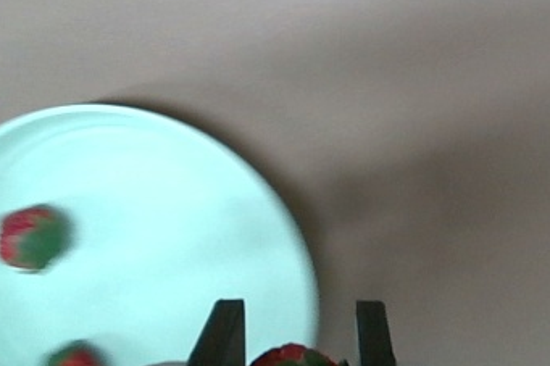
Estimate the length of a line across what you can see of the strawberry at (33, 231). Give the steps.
True size ≈ 3.1 cm
Edges: (33, 207), (33, 271)
Size in pixels = 271 − 207 = 64 px
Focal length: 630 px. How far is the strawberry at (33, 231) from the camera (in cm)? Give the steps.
Depth = focal length × true size / size in pixels = 630 × 3.1 / 64 = 30.5 cm
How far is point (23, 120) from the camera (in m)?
0.29
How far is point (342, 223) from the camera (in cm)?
31.5
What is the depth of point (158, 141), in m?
0.30
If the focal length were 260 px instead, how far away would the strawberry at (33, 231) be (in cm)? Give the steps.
Depth = focal length × true size / size in pixels = 260 × 3.1 / 64 = 12.6 cm
